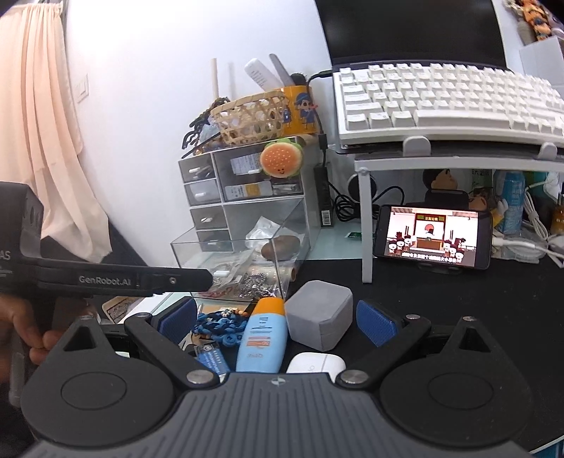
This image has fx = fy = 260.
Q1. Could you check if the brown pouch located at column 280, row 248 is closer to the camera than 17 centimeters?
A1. No.

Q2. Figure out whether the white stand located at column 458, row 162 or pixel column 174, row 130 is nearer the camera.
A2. The white stand located at column 458, row 162, by the look of it.

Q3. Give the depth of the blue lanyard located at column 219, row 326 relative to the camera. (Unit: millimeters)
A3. Estimated at 255 millimeters.

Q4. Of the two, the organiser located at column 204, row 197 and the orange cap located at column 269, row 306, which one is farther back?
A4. It's the organiser.

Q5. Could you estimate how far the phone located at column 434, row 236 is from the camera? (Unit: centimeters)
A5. Estimated at 29.9 centimeters.

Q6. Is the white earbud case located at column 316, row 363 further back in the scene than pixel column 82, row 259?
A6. No.

